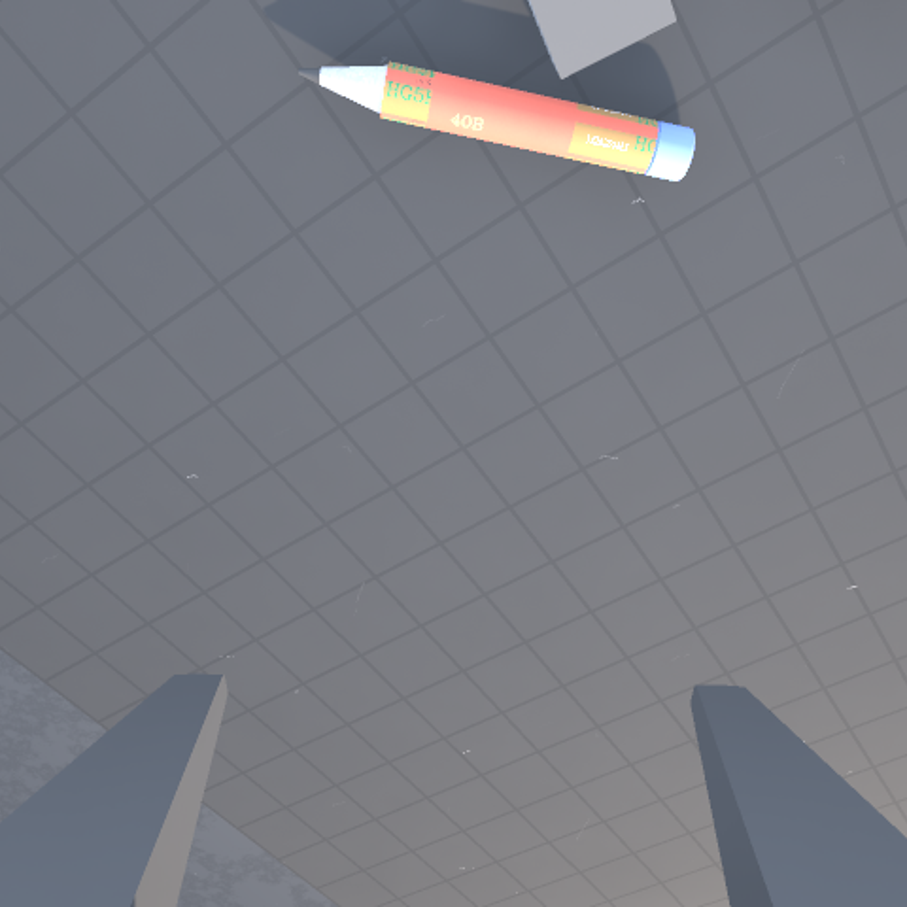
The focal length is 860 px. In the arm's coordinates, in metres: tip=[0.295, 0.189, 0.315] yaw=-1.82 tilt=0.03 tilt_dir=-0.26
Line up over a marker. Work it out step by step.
Marker: pixel (514, 118)
Going straight down, the gripper lands at: (468, 252)
Gap right in the image ≈ 0.014 m
Gap up in the image ≈ 0.054 m
Image right, in the arm's axes = (cos(yaw), sin(yaw)) = (cos(-1.82), sin(-1.82)) = (-0.247, -0.969)
Image up, in the arm's axes = (-sin(yaw), cos(yaw)) = (0.969, -0.247)
Move = gap right * image right + gap up * image up = 0.014 * (-0.247, -0.969) + 0.054 * (0.969, -0.247) = (0.049, -0.027) m
Target = tip + move = (0.295, 0.189) + (0.049, -0.027) = (0.344, 0.162) m
Distance to move = sqrt(0.049^2 + (-0.027)^2) = 0.056 m
Lined up already (within 0.02 m)? 0.056 >= 0.02, so no
